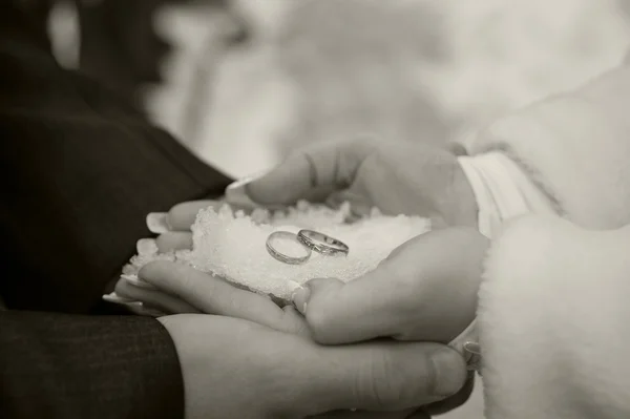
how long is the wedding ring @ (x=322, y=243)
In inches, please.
A ruler laid along the wedding ring @ (x=322, y=243) would read about 0.8 inches.
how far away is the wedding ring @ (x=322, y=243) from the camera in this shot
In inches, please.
The camera is separated from the wedding ring @ (x=322, y=243) by 13.8 inches.
